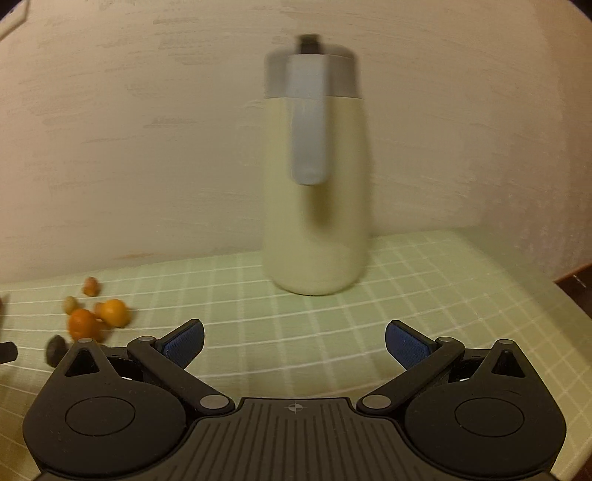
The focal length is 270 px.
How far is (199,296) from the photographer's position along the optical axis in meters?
0.326

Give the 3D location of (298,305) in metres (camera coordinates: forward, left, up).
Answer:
(0.310, -0.004, -0.057)

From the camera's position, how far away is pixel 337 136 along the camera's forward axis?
23.0cm

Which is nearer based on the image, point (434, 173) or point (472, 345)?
point (472, 345)

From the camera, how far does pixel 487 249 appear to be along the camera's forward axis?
1.287 ft

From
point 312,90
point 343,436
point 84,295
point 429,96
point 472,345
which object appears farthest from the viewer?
point 429,96

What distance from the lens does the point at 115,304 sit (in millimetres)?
267

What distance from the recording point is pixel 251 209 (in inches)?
15.98

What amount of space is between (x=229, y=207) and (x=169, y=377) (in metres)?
0.353

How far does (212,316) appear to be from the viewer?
29.5 centimetres

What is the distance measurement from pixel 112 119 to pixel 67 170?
0.114 meters

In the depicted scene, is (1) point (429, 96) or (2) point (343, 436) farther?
(1) point (429, 96)

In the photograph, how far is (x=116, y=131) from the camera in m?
0.306

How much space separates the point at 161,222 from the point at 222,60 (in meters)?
0.252

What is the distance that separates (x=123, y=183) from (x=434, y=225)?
53.6 centimetres

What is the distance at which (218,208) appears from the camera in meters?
0.395

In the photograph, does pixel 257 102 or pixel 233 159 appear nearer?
pixel 257 102

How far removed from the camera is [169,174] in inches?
14.04

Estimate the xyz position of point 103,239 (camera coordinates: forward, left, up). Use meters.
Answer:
(0.379, 0.315, 0.026)

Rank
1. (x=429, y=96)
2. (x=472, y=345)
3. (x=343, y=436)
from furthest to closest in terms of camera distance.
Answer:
(x=429, y=96), (x=472, y=345), (x=343, y=436)

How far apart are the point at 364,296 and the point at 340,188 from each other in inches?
5.27

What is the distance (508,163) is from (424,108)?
0.265m

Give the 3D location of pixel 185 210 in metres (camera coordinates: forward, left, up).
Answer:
(0.387, 0.163, 0.066)
